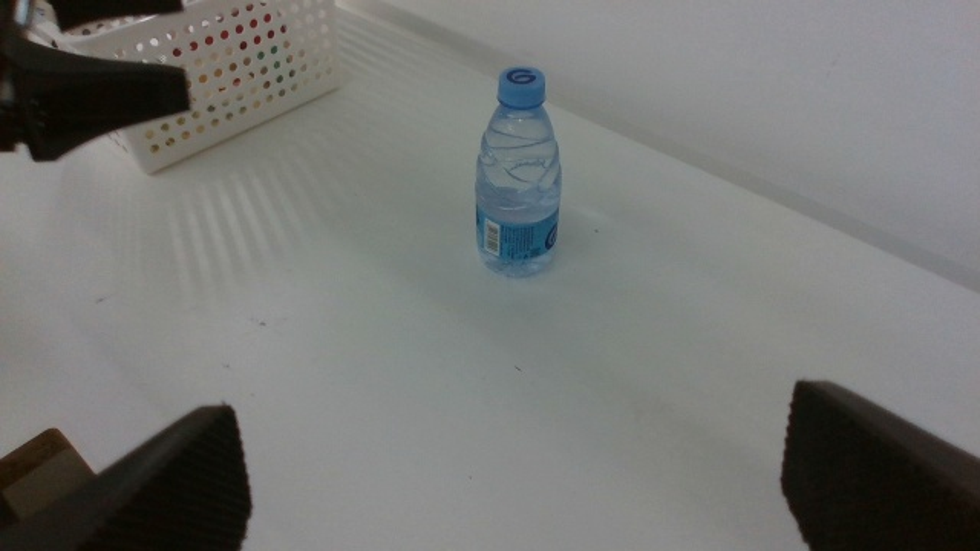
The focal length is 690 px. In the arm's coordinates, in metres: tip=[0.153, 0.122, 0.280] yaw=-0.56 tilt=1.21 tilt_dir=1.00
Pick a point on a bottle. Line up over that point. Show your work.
Bottle: pixel (518, 175)
Where the gripper would land: below the picture
Gap right in the picture ~ 0.019 m
Gap up in the picture ~ 0.363 m
Picture right, in the arm's axes = (cos(yaw), sin(yaw)) = (cos(-0.56), sin(-0.56)) = (0.847, -0.531)
Picture up, in the arm's axes = (-sin(yaw), cos(yaw)) = (0.531, 0.847)
Move = gap right * picture right + gap up * picture up = 0.019 * (0.847, -0.531) + 0.363 * (0.531, 0.847) = (0.209, 0.297) m
New position = tip + move = (0.153, 0.122) + (0.209, 0.297) = (0.362, 0.419) m
Length of the move = sqrt(0.209**2 + 0.297**2) = 0.363 m
Already lined up (within 0.02 m)? 0.363 >= 0.02, so no
